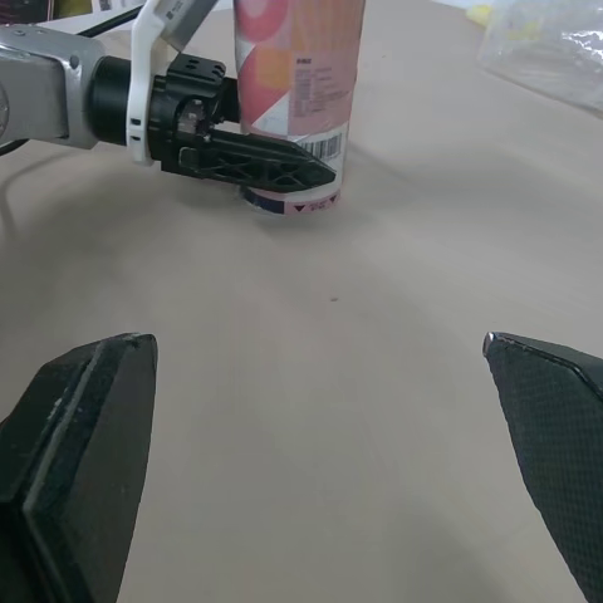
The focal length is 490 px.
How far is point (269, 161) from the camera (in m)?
0.26
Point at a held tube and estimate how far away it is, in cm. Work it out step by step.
Pixel: (297, 88)
Opposite edges: (240, 106), (351, 106)
Size in the image = 351 - 240 = 111 px
Real size: about 6.0 cm
Distance = focal length * real size / size in the image = 490 * 6.0 / 111 = 26.5 cm
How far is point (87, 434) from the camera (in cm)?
6.3
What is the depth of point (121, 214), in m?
0.28
